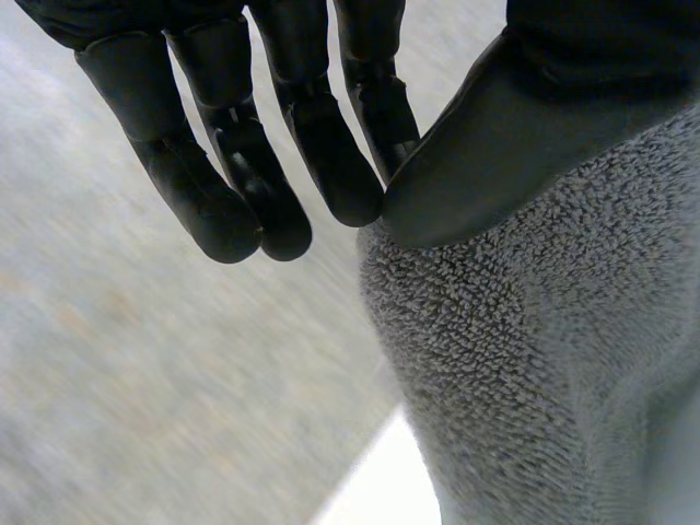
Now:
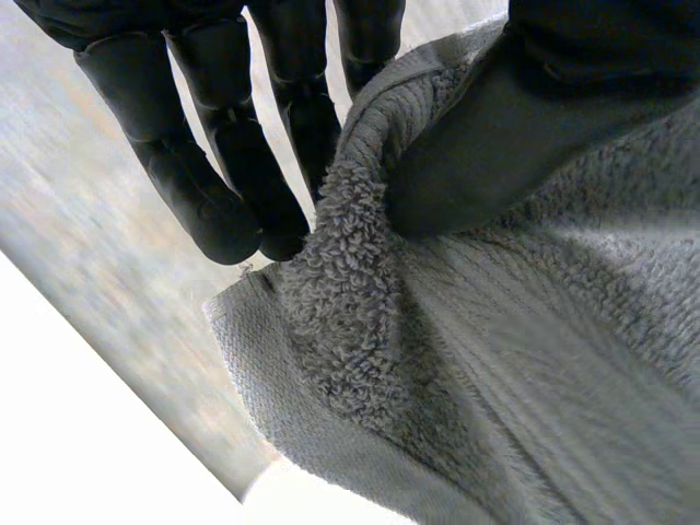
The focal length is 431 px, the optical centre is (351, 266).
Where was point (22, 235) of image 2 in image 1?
out of view
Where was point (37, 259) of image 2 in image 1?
out of view
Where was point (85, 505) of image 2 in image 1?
out of view
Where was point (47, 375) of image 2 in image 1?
out of view
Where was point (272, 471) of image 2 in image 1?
out of view
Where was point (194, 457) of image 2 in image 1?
out of view
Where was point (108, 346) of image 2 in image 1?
out of view
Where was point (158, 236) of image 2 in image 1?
[40, 389]
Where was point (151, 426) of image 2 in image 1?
out of view
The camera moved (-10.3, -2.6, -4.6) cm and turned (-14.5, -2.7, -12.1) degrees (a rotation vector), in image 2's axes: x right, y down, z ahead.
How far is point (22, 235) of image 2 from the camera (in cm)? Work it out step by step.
In image 1: out of view, so can't triangulate
Estimated depth ≈ 60.0 cm
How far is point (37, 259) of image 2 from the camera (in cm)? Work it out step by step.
In image 1: out of view, so can't triangulate
Estimated depth ≈ 60.7 cm
